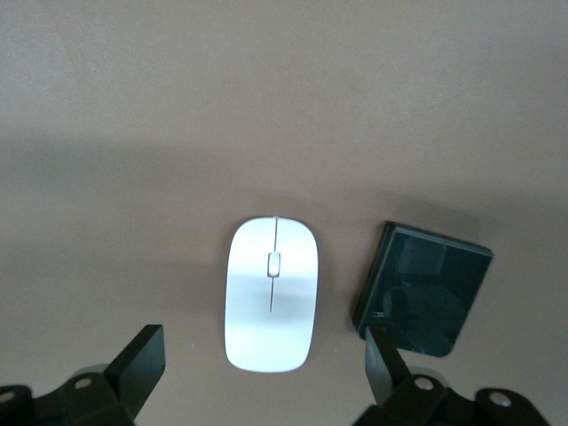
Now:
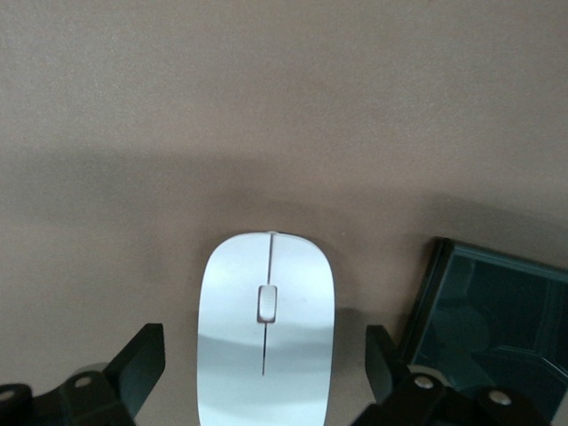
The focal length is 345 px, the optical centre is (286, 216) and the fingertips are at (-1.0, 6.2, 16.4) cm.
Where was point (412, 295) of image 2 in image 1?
[369, 260]
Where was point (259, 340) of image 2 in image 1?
[268, 288]
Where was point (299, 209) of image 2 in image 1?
[294, 201]
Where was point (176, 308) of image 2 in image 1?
[206, 270]
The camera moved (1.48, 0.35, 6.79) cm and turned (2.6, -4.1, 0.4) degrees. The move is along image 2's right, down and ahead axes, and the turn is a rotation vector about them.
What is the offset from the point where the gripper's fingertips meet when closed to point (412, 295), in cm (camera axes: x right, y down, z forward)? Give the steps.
Match in image 1: (369, 260)
Lens distortion: small
Without the rotation = (369, 260) rotated by (-2.6, 4.1, -0.4) degrees = (397, 276)
Disparity in y = 276 − 295 = -19 px
Pixels from centre = 276 − 216 = 60 px
Depth = (focal length × move down − pixels from centre × move ahead) / disparity = (345 × 0.35 − 60 × 6.79) / (-19) = (120.75 − 407.4) / (-19) = -286.65 / (-19) = 15.1 cm
Right of the camera = (x − centre x) × depth / focal length = (412 − 286) × 15.1 / 345 = 5.5 cm
Down from the camera = (y − centre y) × depth / focal length = (295 − 216) × 15.1 / 345 = 3.5 cm
From the fingertips = (right, down, depth) − fingertips = (5.5, 3.5, 15.1) − (-1.0, 6.2, 16.4) = (6.5, -2.7, -1.3) cm
If I closed now, would that point be between the fingertips? no
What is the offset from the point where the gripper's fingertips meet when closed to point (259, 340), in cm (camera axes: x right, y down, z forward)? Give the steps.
Match in image 1: (268, 288)
Lens distortion: small
Without the rotation = (268, 288) rotated by (-2.6, 4.1, -0.4) degrees = (293, 304)
Disparity in y = 304 − 340 = -36 px
Pixels from centre = 304 − 216 = 88 px
Depth = (focal length × move down − pixels from centre × move ahead) / disparity = (345 × 0.35 − 88 × 6.79) / (-36) = (120.75 − 597.52) / (-36) = -476.77 / (-36) = 13.2 cm
Right of the camera = (x − centre x) × depth / focal length = (259 − 286) × 13.2 / 345 = -1.0 cm
Down from the camera = (y − centre y) × depth / focal length = (340 − 216) × 13.2 / 345 = 4.7 cm
From the fingertips = (right, down, depth) − fingertips = (-1.0, 4.7, 13.2) − (-1.0, 6.2, 16.4) = (0.0, -1.5, -3.2) cm
If I closed now, would that point be between the fingertips? maybe
